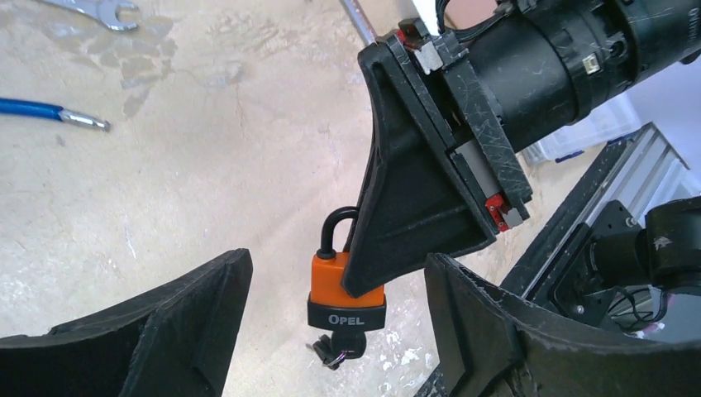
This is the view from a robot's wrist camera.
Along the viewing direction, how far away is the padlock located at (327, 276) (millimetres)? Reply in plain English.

I'd say 196 mm.

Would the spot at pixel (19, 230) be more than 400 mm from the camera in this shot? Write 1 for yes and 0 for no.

0

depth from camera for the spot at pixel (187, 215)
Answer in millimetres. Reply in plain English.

Its depth is about 308 mm.

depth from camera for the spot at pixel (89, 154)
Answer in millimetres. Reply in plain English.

Roughly 295 mm.

